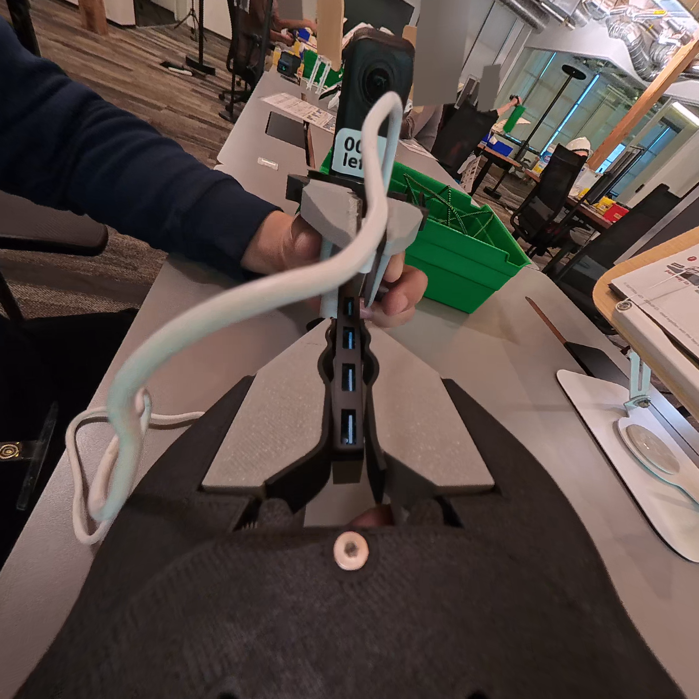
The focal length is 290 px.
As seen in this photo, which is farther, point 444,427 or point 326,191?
point 326,191

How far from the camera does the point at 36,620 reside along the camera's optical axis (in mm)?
121

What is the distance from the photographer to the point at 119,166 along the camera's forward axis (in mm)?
250

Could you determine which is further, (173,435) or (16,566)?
(173,435)

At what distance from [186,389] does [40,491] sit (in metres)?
0.130

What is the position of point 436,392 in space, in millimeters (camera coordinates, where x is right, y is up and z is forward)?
(27, -13, 90)

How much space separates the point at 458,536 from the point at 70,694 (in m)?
0.057

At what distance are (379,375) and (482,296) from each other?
371 millimetres

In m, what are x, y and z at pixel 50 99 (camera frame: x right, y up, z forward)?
(-0.236, 0.198, 0.232)

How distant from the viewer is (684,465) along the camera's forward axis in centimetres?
36.4

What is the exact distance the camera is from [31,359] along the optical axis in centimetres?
26.4

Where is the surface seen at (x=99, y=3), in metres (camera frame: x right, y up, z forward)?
(-2.796, 3.862, 3.276)

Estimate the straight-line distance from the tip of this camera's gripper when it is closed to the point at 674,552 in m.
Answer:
0.383

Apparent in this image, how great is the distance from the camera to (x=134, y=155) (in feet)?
0.831

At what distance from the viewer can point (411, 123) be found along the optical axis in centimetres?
136.4

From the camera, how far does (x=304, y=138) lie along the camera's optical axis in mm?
766

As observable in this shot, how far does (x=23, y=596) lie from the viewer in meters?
0.124

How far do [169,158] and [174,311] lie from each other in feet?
0.461

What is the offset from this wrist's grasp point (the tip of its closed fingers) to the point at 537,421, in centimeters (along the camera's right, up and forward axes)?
(21.1, -9.5, 17.7)

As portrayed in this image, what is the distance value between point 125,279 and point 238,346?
1317mm

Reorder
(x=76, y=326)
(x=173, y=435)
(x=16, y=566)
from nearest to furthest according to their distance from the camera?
1. (x=16, y=566)
2. (x=173, y=435)
3. (x=76, y=326)

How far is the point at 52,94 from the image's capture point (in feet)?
0.762

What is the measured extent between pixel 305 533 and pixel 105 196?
1.103 feet

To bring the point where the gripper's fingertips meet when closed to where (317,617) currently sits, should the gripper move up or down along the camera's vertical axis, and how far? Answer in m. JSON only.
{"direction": "down", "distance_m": 0.053}

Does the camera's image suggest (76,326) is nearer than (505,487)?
No

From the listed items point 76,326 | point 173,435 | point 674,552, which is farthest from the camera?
point 76,326

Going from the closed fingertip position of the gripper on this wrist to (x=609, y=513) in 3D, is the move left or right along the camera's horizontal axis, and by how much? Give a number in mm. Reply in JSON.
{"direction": "right", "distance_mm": 244}
